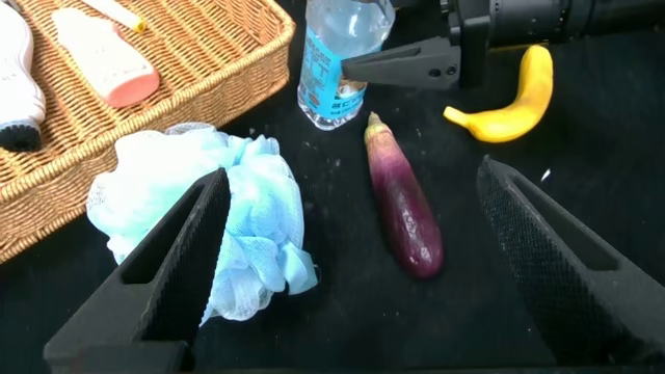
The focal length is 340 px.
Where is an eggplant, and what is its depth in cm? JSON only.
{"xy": [409, 223], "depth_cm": 28.0}
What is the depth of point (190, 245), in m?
0.088
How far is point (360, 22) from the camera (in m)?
0.246
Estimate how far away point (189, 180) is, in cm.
18.8
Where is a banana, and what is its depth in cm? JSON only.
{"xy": [500, 125], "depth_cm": 35.4}
